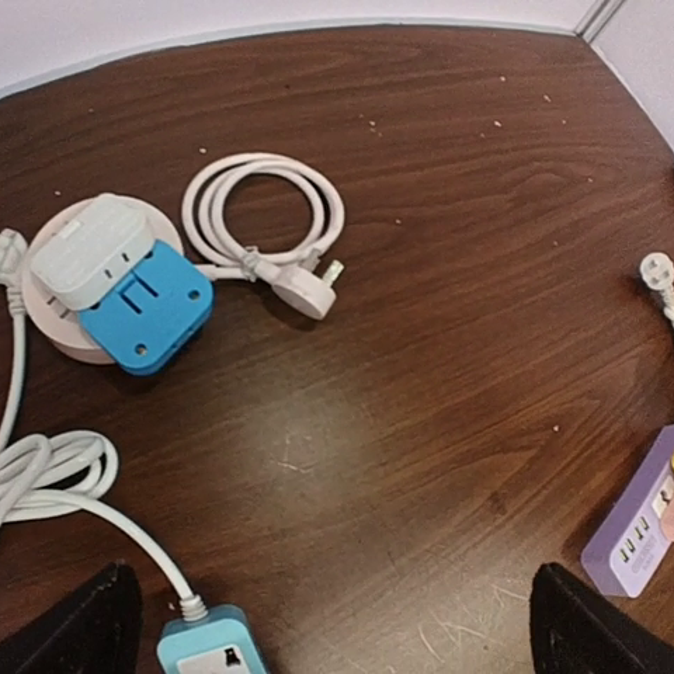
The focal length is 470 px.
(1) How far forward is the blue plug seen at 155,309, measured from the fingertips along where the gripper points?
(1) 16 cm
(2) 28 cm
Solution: 1
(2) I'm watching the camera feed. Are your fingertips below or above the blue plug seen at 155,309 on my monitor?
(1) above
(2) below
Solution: 2
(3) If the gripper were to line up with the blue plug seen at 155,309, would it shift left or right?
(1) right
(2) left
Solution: 2
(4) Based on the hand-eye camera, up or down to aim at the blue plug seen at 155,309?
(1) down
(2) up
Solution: 2
